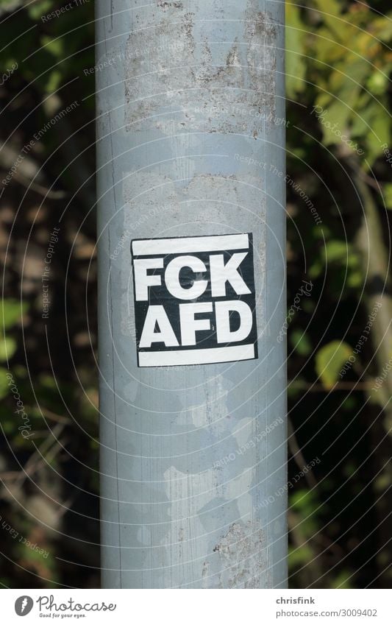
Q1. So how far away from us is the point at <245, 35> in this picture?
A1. About 0.467 m from the camera.

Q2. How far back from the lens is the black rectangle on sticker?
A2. About 0.468 m.

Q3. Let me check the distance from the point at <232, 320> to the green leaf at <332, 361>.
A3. About 0.467 m.

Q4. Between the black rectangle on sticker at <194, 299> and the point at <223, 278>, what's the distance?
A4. ~0.017 m

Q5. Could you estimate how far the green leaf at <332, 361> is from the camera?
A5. Its depth is about 0.928 m.

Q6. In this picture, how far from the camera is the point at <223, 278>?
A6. Roughly 0.471 m from the viewpoint.

